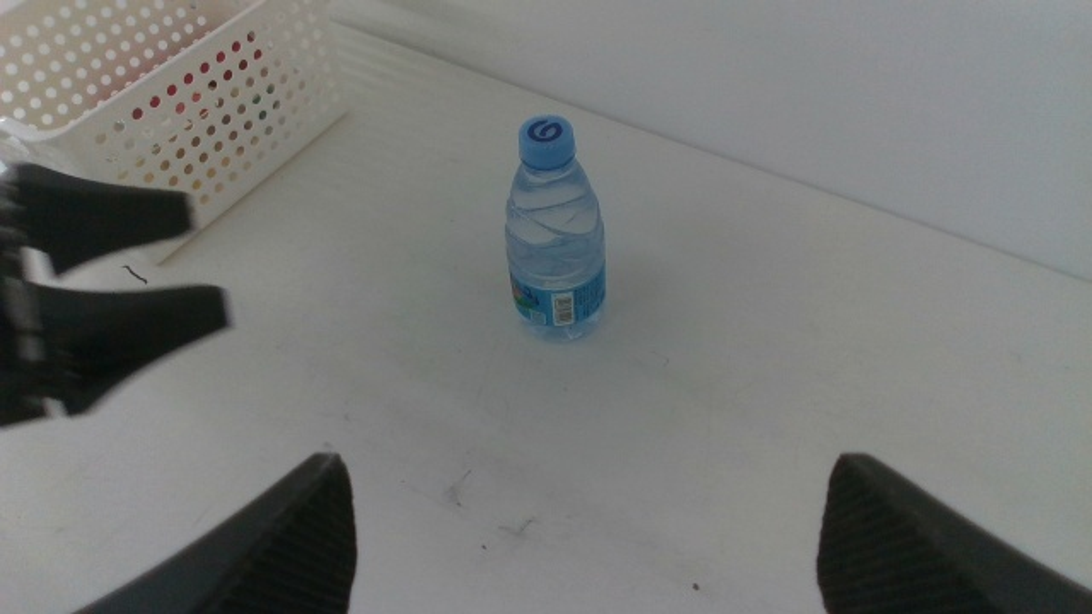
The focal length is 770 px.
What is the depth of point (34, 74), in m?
0.619
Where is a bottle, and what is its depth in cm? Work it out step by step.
Position in the image: (555, 231)
Edge pixels: (505, 226), (603, 226)
Size in the image = 603 - 505 = 98 px
Actual size ~ 6.0 cm
Distance = focal length * actual size / size in the image = 770 * 6.0 / 98 = 47.1 cm
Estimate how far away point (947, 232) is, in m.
0.604
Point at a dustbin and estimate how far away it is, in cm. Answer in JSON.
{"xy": [256, 77], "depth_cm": 60.7}
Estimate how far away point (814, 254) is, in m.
0.591
